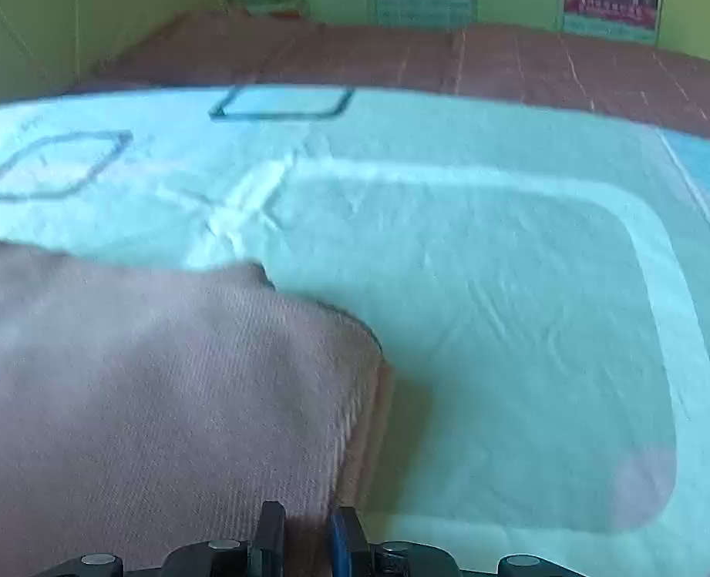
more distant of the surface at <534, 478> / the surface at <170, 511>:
The surface at <534, 478>.
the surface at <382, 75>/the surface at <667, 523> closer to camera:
The surface at <667, 523>.
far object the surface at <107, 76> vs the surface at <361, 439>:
The surface at <107, 76>.
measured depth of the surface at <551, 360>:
22.7 cm.
